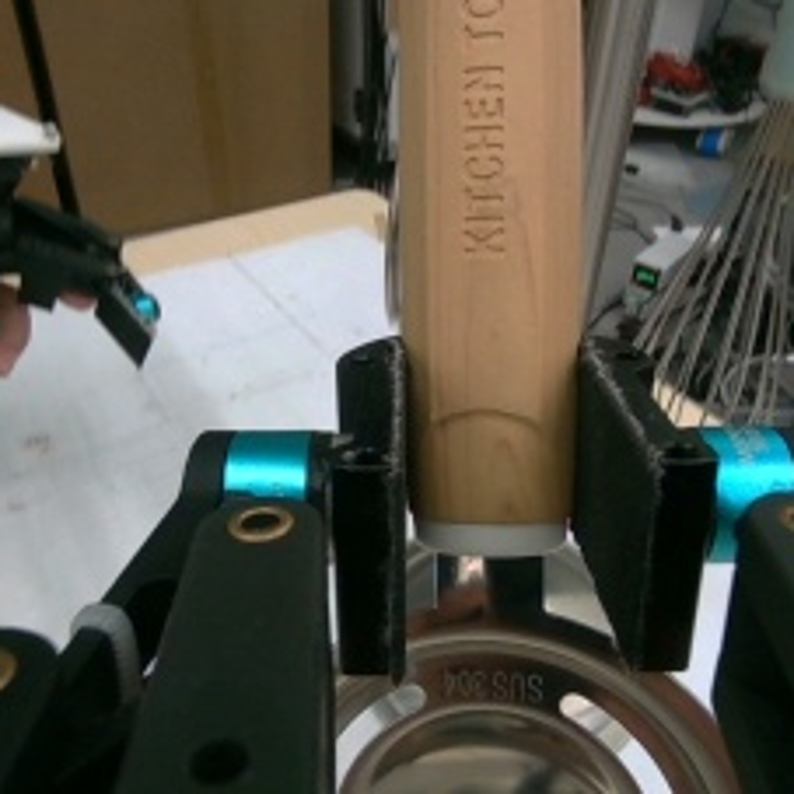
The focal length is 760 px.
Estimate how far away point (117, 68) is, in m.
1.86
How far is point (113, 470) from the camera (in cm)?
46.5
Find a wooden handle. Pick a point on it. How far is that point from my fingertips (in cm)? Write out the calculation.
Where the fingertips would meet: at (469, 430), depth ≈ 11.2 cm
Wooden handle: at (487, 5), depth ≈ 9.1 cm
Ahead = object depth - fingertip depth = 9.1 - 11.2 = -2.1 cm
Right of the fingertips ≈ 0.1 cm
Down from the fingertips ≈ -5.3 cm
Straight-line distance = √(ahead² + right² + down²) = √((-2.1)² + 0.1² + (-5.3)²) = 5.7 cm
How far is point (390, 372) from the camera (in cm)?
8.5
